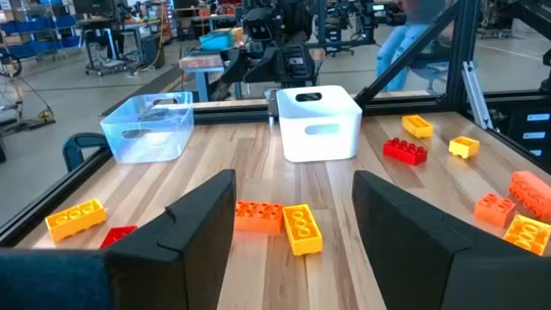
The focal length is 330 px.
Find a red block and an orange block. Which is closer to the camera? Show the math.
Red block: at (411, 153), depth ≈ 53.1 cm
Orange block: at (531, 192), depth ≈ 40.0 cm
Comparison: 40.0 < 53.1
Answer: orange block
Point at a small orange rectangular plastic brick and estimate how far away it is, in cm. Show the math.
Location: (260, 216)
Edges: (257, 230), (260, 203)
Size in pixels = √((260 − 257)² + (230 − 203)²) = 27 px
Physical size ≈ 3.4 cm
Distance = focal length × physical size / size in pixels = 330 × 3.4 / 27 = 41.6 cm
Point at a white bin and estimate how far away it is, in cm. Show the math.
Location: (319, 122)
Edges: (280, 127), (360, 120)
Size in pixels = √((360 − 280)² + (127 − 120)²) = 80 px
Physical size ≈ 13.1 cm
Distance = focal length × physical size / size in pixels = 330 × 13.1 / 80 = 54.0 cm
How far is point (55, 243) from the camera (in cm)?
41.3
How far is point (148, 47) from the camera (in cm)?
449.6
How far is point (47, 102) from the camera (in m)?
4.173
